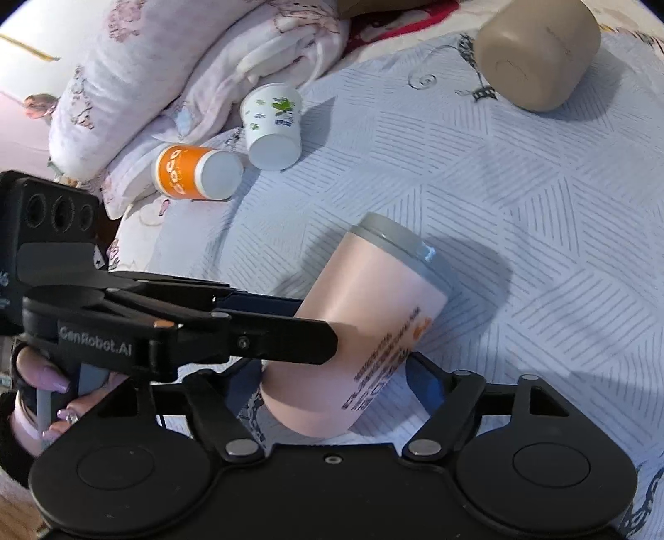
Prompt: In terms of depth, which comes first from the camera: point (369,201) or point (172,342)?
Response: point (172,342)

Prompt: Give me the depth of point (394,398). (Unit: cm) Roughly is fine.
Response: 17 cm

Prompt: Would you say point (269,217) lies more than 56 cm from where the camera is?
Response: no

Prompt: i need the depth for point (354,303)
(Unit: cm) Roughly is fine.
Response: 12 cm

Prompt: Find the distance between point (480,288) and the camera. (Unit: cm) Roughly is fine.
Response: 16 cm

